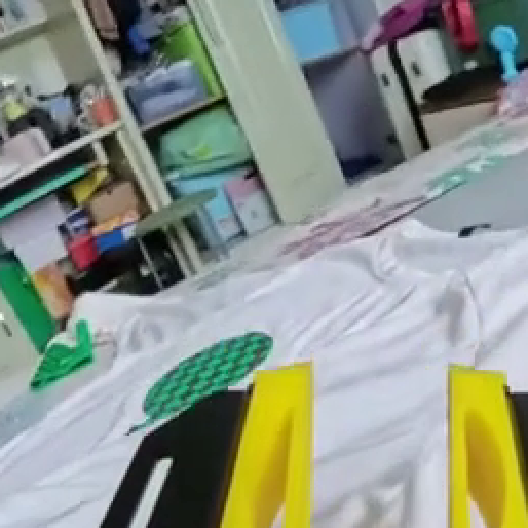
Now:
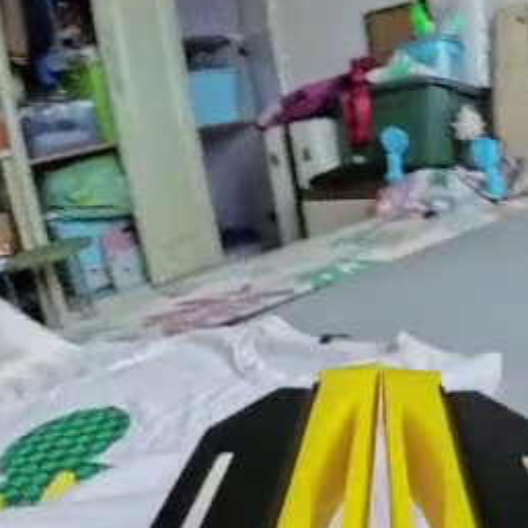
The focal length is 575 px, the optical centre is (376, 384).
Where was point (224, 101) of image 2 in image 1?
[323, 33]
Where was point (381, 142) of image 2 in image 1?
[491, 43]
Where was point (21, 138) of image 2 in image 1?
[128, 108]
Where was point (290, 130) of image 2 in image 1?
[395, 48]
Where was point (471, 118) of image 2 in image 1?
out of view
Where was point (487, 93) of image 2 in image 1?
out of view
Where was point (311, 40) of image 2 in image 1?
out of view
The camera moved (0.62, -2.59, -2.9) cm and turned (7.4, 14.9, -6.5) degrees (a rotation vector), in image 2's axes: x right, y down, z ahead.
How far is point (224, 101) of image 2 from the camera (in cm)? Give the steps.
Same point in image 1: (323, 33)
Lens distortion: too large to triangulate
Estimated depth ≈ 277.0 cm
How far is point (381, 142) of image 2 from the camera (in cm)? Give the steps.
Same point in image 1: (491, 43)
Lens distortion: too large to triangulate
Estimated depth ≈ 201.6 cm
